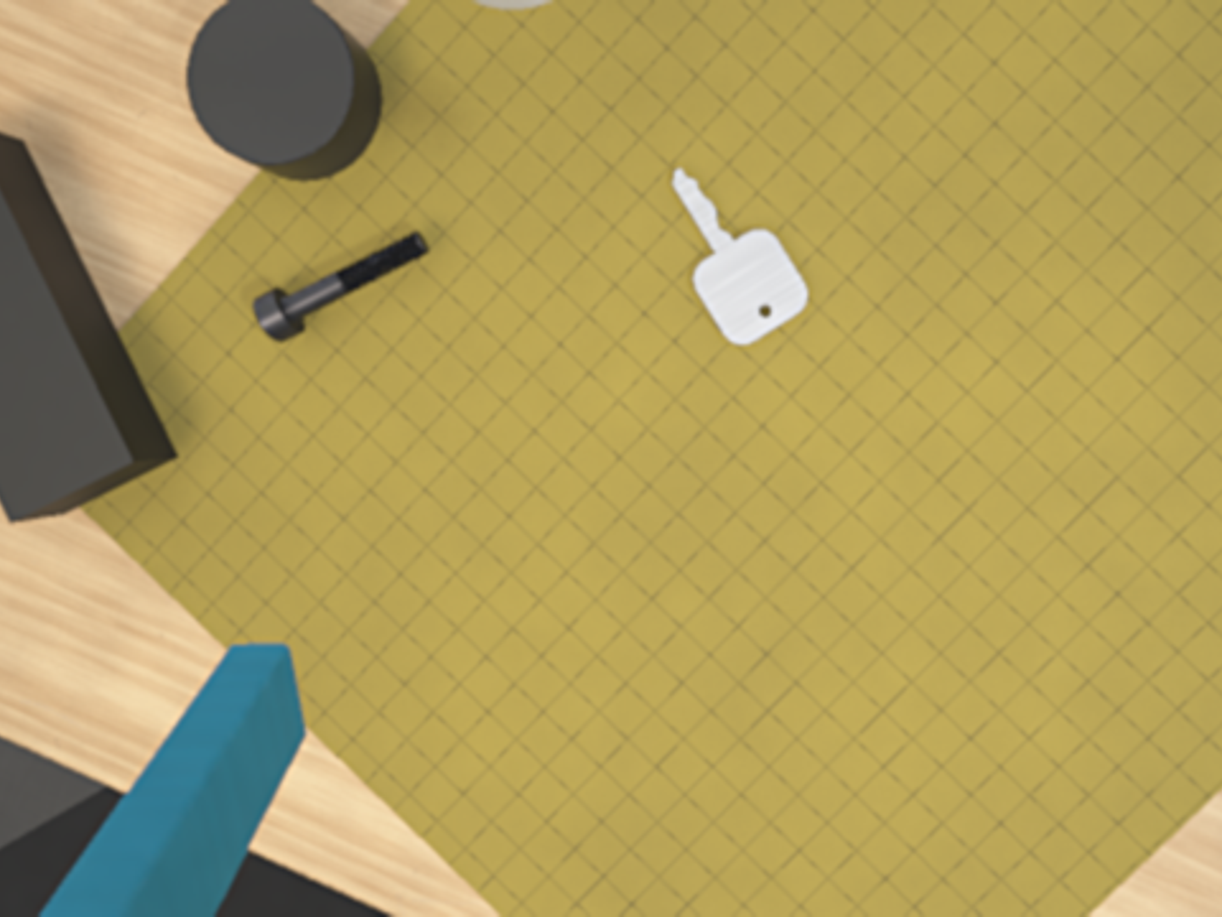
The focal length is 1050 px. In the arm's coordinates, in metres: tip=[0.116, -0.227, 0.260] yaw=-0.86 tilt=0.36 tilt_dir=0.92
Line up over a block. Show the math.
Block: pixel (14, 324)
Spot straight below the gripper: (777, 488)
Error right in the picture ≈ -0.217 m
Error up in the picture ≈ 0.050 m
Picture right, in the arm's axes = (cos(yaw), sin(yaw)) = (cos(-0.86), sin(-0.86)) = (0.652, -0.758)
Picture up, in the arm's axes = (-sin(yaw), cos(yaw)) = (0.758, 0.652)
Move = error right × picture right + error up × picture up = -0.217 × (0.652, -0.758) + 0.050 × (0.758, 0.652) = (-0.104, 0.197) m
Target = tip + move = (0.116, -0.227) + (-0.104, 0.197) = (0.012, -0.030) m
Distance to move = √((-0.104)² + 0.197²) = 0.223 m
Lined up before the move (within 0.02 m)? 0.223 ≥ 0.02, so no
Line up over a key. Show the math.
Key: pixel (742, 273)
Spot straight below the gripper: (777, 488)
Error right in the picture ≈ -0.010 m
Error up in the picture ≈ 0.062 m
Picture right, in the arm's axes = (cos(yaw), sin(yaw)) = (cos(-0.86), sin(-0.86)) = (0.652, -0.758)
Picture up, in the arm's axes = (-sin(yaw), cos(yaw)) = (0.758, 0.652)
Move = error right × picture right + error up × picture up = -0.010 × (0.652, -0.758) + 0.062 × (0.758, 0.652) = (0.040, 0.048) m
Target = tip + move = (0.116, -0.227) + (0.040, 0.048) = (0.156, -0.179) m
Distance to move = √(0.040² + 0.048²) = 0.062 m
Lined up before the move (within 0.02 m)? 0.062 ≥ 0.02, so no
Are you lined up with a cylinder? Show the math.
Cylinder: pixel (283, 87)
Spot straight below the gripper: (777, 488)
Error right in the picture ≈ -0.136 m
Error up in the picture ≈ 0.115 m
Picture right, in the arm's axes = (cos(yaw), sin(yaw)) = (cos(-0.86), sin(-0.86)) = (0.652, -0.758)
Picture up, in the arm's axes = (-sin(yaw), cos(yaw)) = (0.758, 0.652)
Move = error right × picture right + error up × picture up = -0.136 × (0.652, -0.758) + 0.115 × (0.758, 0.652) = (-0.002, 0.178) m
Target = tip + move = (0.116, -0.227) + (-0.002, 0.178) = (0.114, -0.049) m
Distance to move = √((-0.002)² + 0.178²) = 0.178 m
Lined up (within 0.02 m)? 0.178 ≥ 0.02, so no
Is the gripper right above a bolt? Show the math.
Bolt: pixel (332, 289)
Spot straight below the gripper: (777, 488)
Error right in the picture ≈ -0.129 m
Error up in the picture ≈ 0.060 m
Picture right, in the arm's axes = (cos(yaw), sin(yaw)) = (cos(-0.86), sin(-0.86)) = (0.652, -0.758)
Picture up, in the arm's axes = (-sin(yaw), cos(yaw)) = (0.758, 0.652)
Move = error right × picture right + error up × picture up = -0.129 × (0.652, -0.758) + 0.060 × (0.758, 0.652) = (-0.039, 0.137) m
Target = tip + move = (0.116, -0.227) + (-0.039, 0.137) = (0.077, -0.090) m
Distance to move = √((-0.039)² + 0.137²) = 0.142 m
Lined up (within 0.02 m)? 0.142 ≥ 0.02, so no
